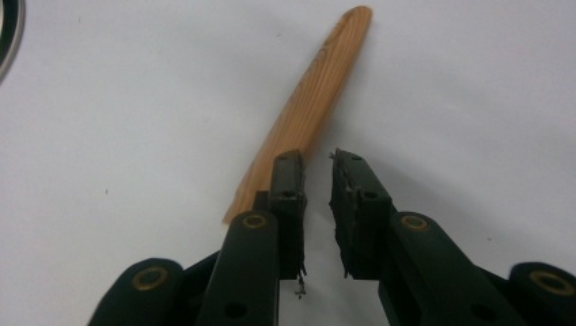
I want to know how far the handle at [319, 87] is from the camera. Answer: 12.5 centimeters
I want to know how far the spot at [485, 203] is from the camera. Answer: 13.1 centimeters
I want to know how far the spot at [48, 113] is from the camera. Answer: 14.7 centimeters
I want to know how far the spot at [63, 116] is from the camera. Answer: 14.6 centimeters
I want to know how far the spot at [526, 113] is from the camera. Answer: 13.9 centimeters
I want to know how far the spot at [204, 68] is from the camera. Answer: 14.9 centimeters
